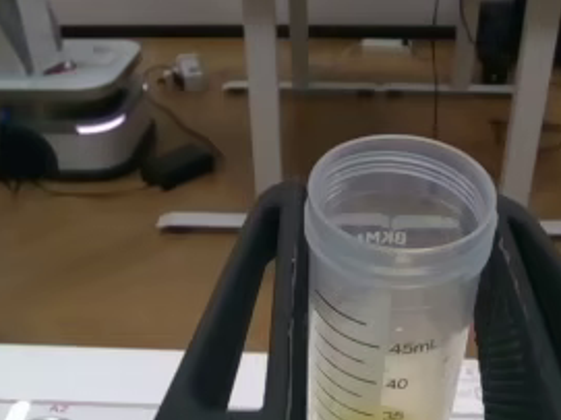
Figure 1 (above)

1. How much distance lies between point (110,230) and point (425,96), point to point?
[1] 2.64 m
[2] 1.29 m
2
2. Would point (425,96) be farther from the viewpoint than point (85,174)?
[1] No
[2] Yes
2
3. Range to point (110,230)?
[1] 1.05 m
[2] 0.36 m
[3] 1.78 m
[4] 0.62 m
3
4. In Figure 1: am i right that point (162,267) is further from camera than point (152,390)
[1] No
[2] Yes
2
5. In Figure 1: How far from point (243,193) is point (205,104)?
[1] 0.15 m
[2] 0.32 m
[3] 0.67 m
3
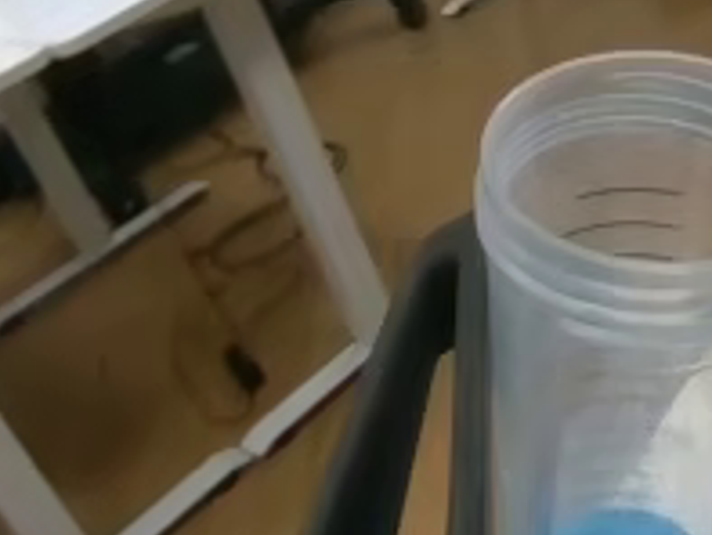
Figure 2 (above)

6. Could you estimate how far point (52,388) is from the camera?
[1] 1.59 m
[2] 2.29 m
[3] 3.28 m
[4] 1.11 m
2
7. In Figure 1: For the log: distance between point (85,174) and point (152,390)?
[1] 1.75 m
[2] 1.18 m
1
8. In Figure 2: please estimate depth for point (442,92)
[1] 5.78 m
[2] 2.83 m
2
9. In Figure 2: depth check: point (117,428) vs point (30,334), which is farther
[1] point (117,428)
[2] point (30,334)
2
